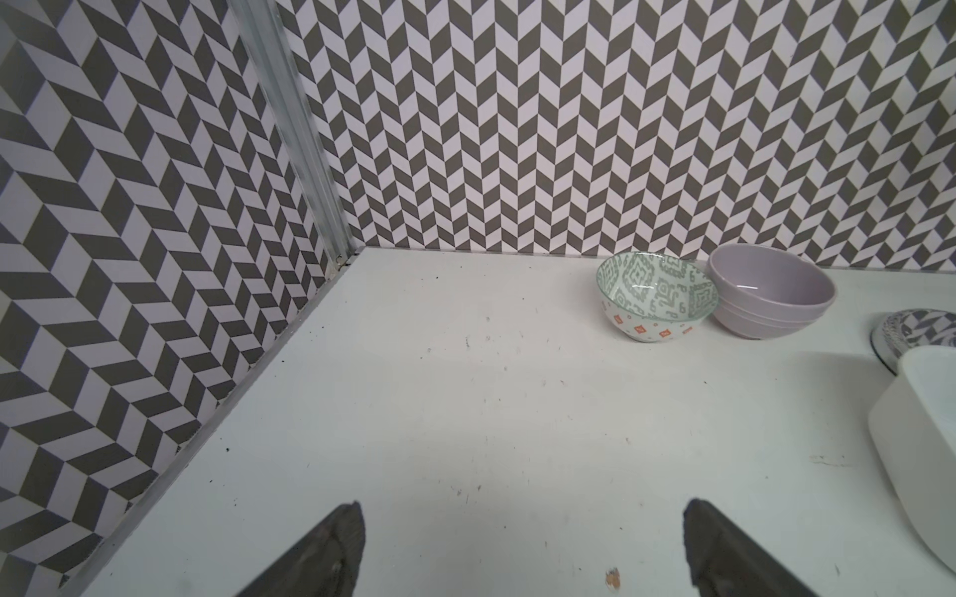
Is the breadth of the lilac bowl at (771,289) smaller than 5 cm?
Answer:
no
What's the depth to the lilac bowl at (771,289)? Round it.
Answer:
40 cm or so.
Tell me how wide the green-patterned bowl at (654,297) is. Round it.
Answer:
roughly 12 cm
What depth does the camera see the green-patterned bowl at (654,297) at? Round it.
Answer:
40 cm from the camera.
